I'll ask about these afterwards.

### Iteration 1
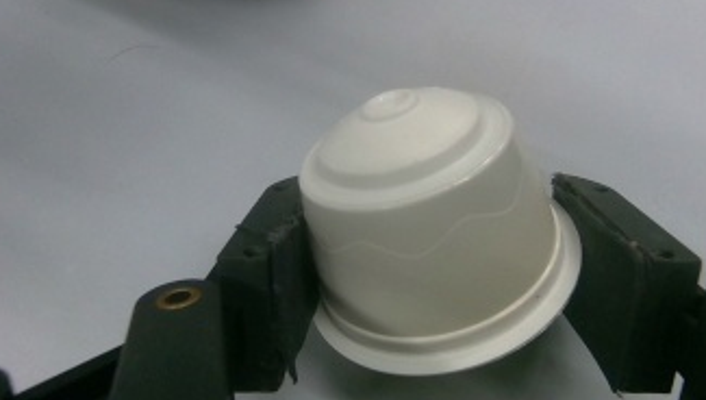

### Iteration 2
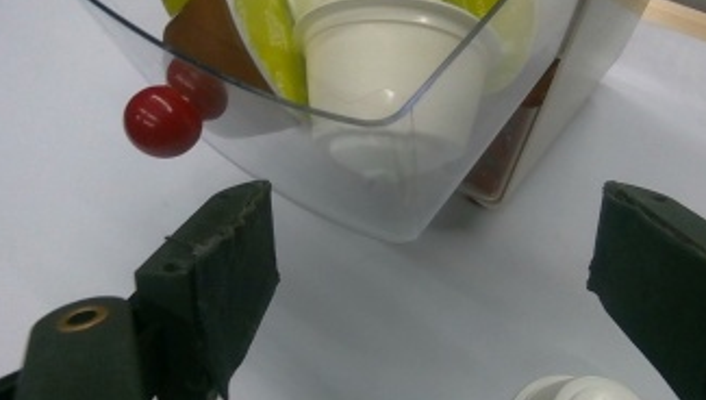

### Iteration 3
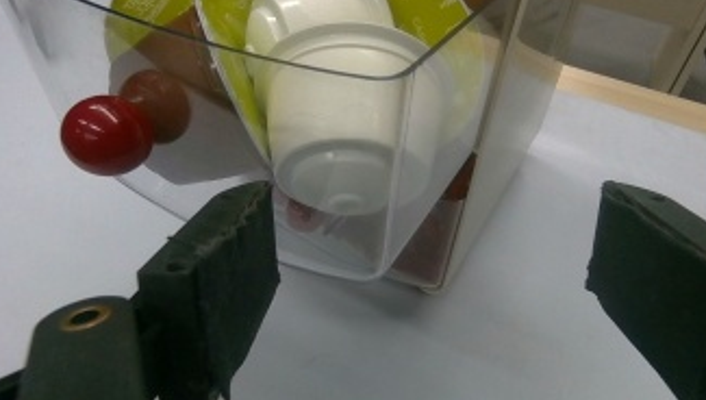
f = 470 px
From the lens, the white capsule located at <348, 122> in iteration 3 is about 8 centimeters away.
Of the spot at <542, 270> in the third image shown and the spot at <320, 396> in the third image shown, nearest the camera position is the spot at <320, 396> in the third image shown.
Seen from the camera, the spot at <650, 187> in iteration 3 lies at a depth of 30 centimeters.
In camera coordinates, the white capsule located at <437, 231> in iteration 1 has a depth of 7 centimeters.
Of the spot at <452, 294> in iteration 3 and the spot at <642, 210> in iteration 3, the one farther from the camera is the spot at <452, 294> in iteration 3.
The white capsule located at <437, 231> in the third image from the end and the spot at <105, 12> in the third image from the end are 13 centimeters apart.
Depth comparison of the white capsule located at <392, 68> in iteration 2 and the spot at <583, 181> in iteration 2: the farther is the spot at <583, 181> in iteration 2.
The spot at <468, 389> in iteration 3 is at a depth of 21 centimeters.
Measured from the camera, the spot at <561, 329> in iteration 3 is 23 centimeters away.
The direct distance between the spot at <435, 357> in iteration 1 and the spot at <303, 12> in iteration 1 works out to 11 centimeters.
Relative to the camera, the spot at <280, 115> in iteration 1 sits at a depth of 13 centimeters.
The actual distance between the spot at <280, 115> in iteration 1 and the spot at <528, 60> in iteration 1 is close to 7 centimeters.
